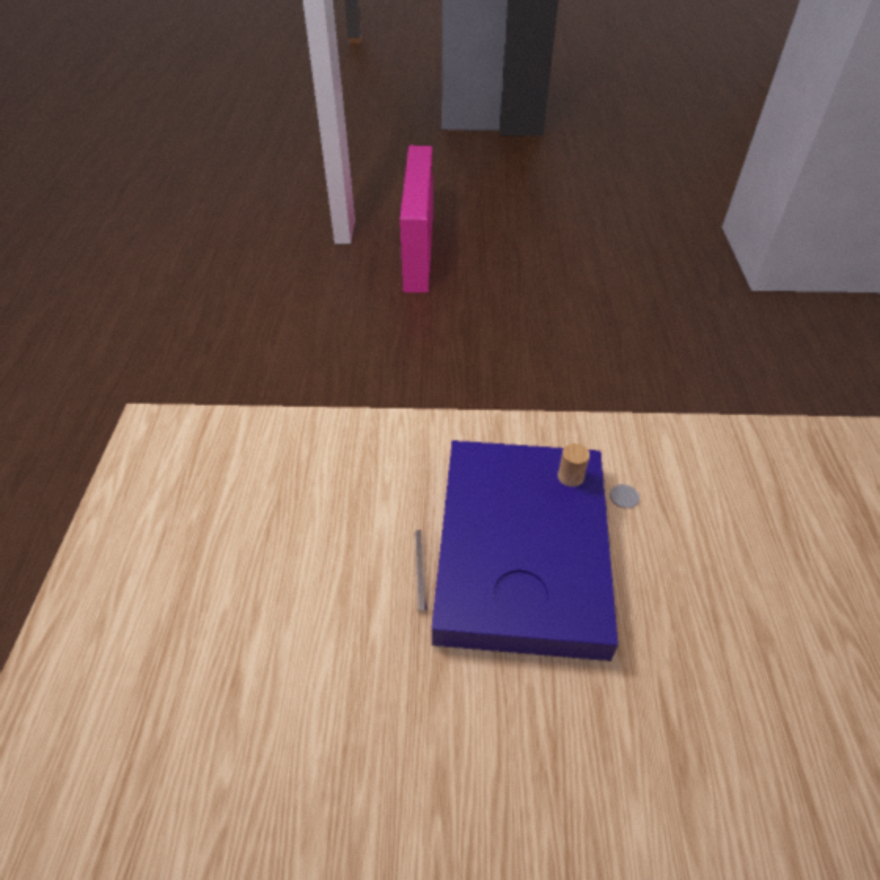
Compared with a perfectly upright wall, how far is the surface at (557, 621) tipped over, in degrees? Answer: 90°
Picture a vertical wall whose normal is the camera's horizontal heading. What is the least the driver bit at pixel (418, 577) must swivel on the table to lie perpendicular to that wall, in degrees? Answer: 3°
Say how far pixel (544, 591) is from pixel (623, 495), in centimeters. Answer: 13.6 centimeters
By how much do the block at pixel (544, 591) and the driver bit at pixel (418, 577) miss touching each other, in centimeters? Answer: 0.6 centimeters
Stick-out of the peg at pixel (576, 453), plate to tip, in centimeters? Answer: 3.1 centimeters
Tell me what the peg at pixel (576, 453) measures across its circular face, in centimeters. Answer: 2.2 centimeters
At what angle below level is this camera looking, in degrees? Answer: 48°
